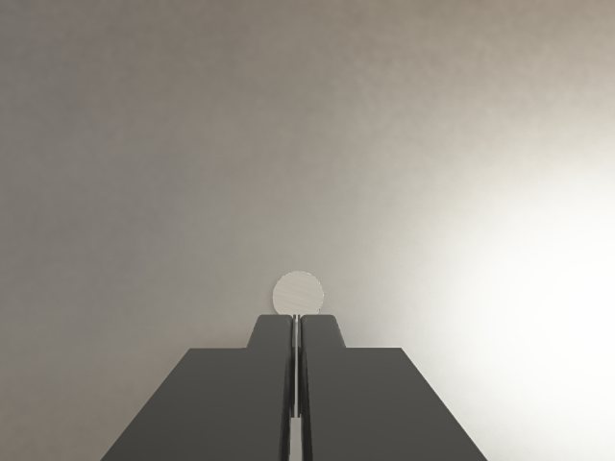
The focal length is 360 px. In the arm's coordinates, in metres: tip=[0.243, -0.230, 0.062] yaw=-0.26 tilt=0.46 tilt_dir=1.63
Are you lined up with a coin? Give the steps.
Coin: at (298, 295)
Where the gripper would land: (307, 347)
Gap right in the picture ≈ -0.004 m
Gap up in the picture ≈ 0.025 m
Picture right, in the arm's axes = (cos(yaw), sin(yaw)) = (cos(-0.26), sin(-0.26)) = (0.966, -0.257)
Picture up, in the arm's axes = (-sin(yaw), cos(yaw)) = (0.257, 0.966)
Move = gap right × picture right + gap up × picture up = -0.004 × (0.966, -0.257) + 0.025 × (0.257, 0.966) = (0.003, 0.025) m
Goal = tip + move = (0.243, -0.230) + (0.003, 0.025) = (0.246, -0.205) m
Distance to move = √(0.003² + 0.025²) = 0.025 m
Lined up (within 0.02 m)? 0.025 ≥ 0.02, so no
